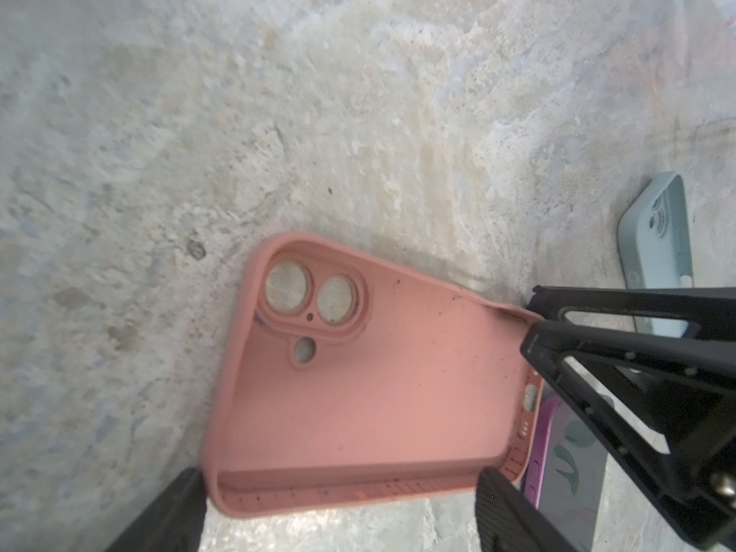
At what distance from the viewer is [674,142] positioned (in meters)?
0.284

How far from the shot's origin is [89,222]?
0.077 m

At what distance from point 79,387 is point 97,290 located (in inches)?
0.85

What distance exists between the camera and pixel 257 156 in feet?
0.327

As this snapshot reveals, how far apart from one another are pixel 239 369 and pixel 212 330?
0.041 feet

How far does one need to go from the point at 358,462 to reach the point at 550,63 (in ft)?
0.629

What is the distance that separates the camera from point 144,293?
0.084 meters

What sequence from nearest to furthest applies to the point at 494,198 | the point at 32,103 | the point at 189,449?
the point at 32,103, the point at 189,449, the point at 494,198

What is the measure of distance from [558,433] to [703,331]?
7.7cm

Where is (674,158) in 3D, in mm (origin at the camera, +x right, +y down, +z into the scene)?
(227, -82, 286)

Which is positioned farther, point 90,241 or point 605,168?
point 605,168

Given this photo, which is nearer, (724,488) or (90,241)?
(90,241)

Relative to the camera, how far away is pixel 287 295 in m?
0.107

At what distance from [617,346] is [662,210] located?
19.6 centimetres

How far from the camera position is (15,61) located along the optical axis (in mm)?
69

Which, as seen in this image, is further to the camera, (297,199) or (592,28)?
(592,28)

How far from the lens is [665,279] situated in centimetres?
28.1

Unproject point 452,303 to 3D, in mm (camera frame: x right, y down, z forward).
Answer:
(34, 11, 148)

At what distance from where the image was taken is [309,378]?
11.1 centimetres

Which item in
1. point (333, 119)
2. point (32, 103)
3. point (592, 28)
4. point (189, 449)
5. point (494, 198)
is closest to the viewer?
point (32, 103)

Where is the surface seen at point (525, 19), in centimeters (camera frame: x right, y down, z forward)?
(7.0, -10.9, 16.9)

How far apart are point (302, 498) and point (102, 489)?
0.182 feet

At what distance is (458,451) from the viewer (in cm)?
15.5
